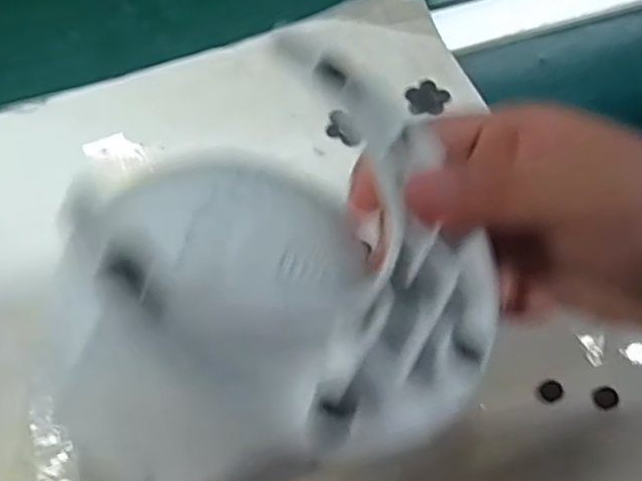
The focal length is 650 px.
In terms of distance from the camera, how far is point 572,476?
0.969 feet

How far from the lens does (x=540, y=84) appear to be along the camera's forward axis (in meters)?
0.416

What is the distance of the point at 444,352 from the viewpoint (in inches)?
6.79

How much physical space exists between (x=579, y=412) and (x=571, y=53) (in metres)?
0.232

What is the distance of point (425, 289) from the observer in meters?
0.180

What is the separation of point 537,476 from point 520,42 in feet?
0.889

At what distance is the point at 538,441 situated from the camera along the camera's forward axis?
0.989 ft

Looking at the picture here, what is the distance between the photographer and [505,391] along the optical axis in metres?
0.310

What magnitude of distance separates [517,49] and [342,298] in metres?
0.315

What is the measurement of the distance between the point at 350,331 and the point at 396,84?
0.866ft

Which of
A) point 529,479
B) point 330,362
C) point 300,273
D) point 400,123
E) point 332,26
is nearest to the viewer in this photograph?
point 330,362

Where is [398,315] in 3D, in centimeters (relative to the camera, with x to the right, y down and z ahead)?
(2.0, 2.0, 17.0)

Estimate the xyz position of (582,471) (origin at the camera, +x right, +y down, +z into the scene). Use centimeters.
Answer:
(11.6, 10.3, 29.7)

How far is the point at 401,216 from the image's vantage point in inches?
7.29

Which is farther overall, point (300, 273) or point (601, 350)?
point (601, 350)

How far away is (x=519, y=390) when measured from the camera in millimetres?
311

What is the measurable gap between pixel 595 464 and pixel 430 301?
0.173 metres

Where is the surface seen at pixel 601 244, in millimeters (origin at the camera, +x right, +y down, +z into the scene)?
(80, 1, 193)

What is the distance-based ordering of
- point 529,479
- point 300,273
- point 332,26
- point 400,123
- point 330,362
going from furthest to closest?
point 332,26, point 529,479, point 400,123, point 300,273, point 330,362

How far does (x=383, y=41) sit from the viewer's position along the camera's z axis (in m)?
0.416

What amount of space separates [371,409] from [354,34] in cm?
30.9

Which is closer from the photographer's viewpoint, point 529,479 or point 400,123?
point 400,123

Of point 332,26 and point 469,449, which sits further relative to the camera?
point 332,26
